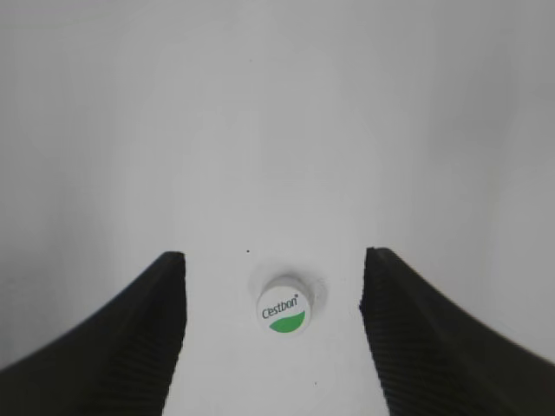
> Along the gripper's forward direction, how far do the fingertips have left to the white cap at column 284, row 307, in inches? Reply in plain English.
The along-axis distance from the fingertips to the white cap at column 284, row 307 works out to 3.5 inches.
